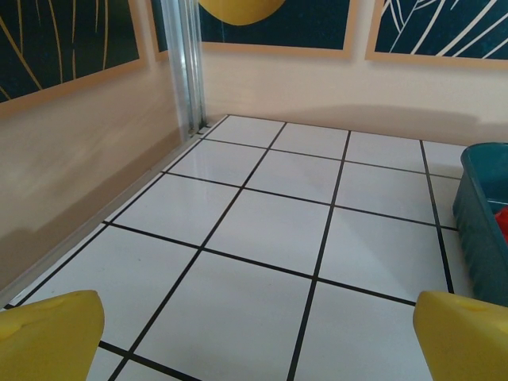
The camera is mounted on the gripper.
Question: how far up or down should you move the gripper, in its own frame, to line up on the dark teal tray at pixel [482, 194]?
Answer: Down by 2.9 cm.

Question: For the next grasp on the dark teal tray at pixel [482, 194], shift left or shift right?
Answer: Right.

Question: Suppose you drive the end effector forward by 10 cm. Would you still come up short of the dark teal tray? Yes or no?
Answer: Yes

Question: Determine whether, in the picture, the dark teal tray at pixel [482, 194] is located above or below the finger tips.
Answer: Above.

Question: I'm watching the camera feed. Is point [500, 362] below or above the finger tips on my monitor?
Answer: Below.

